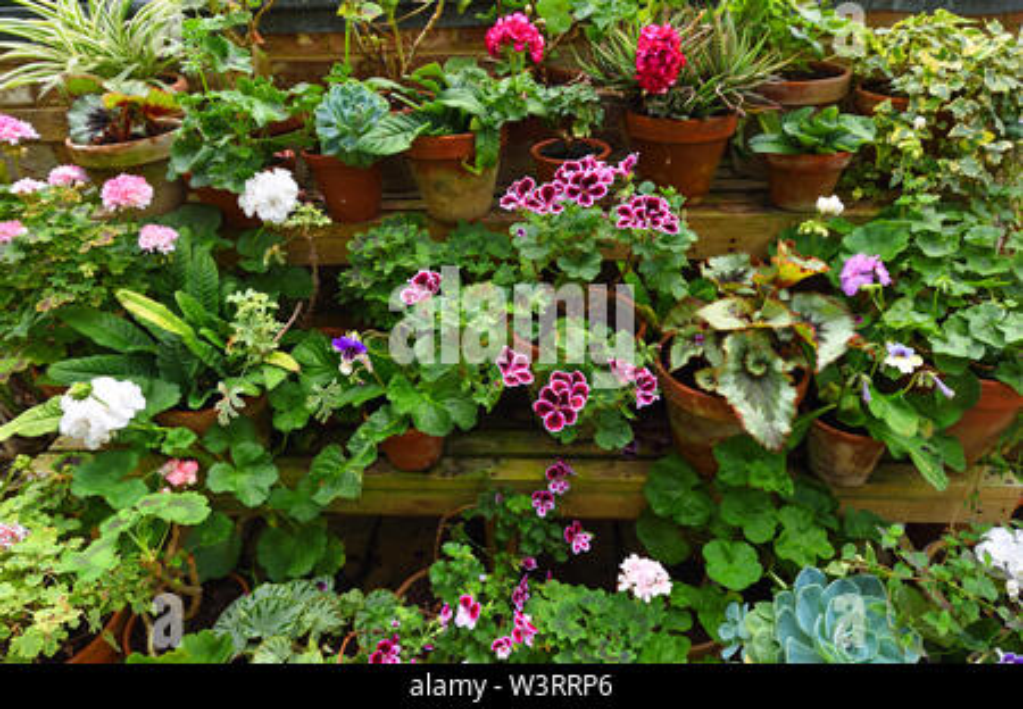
(1) the clay flower pot at (703, 416) how wide
[A] 3.8 cm
[B] 16.2 cm
[C] 6.2 cm
[D] 10.0 cm
Solution: [B] 16.2 cm
(2) i need the depth for the white geranium flower at (101, 412)
[A] 54.2 cm
[B] 78.6 cm
Solution: [B] 78.6 cm
(3) Set the gripper width for the potted plant at (194, 342): how wide is it?
[A] 28.0 cm
[B] 46.0 cm
[C] 17.1 cm
[D] 10.4 cm
Solution: [A] 28.0 cm
(4) Give the true size of the white geranium flower at (101, 412) along its longest axis.
[A] 21.2 cm
[B] 9.1 cm
[C] 13.9 cm
[D] 32.5 cm
Solution: [B] 9.1 cm
